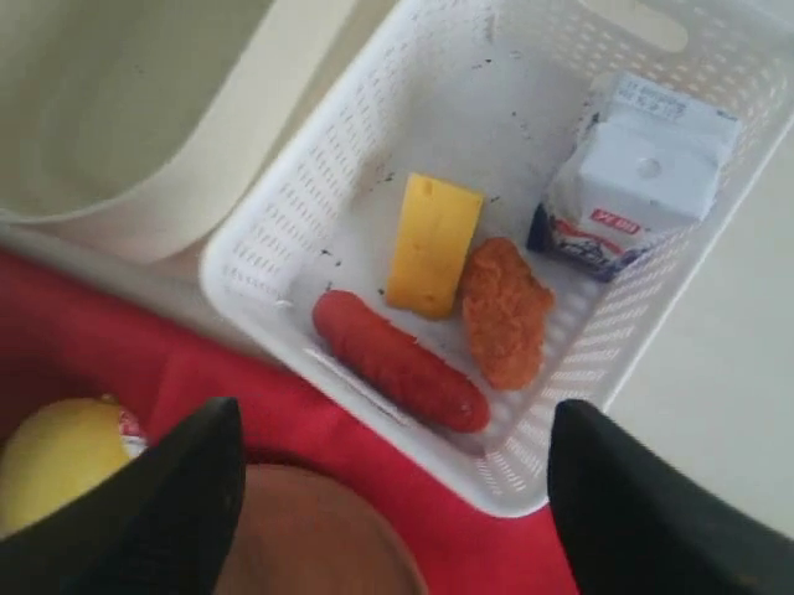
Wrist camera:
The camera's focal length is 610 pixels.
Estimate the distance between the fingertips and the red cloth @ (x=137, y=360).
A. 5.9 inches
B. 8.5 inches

B.

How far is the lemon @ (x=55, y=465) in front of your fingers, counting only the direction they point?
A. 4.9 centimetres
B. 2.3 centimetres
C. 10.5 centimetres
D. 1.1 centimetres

C.

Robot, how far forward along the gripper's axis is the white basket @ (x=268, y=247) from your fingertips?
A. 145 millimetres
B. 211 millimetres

A.

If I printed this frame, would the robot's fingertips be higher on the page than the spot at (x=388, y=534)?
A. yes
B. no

A.

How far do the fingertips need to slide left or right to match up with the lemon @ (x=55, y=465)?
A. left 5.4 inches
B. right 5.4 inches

A.

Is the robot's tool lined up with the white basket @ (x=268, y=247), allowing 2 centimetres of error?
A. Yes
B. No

B.

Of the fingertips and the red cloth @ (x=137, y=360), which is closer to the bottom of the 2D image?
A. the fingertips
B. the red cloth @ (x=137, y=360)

A.

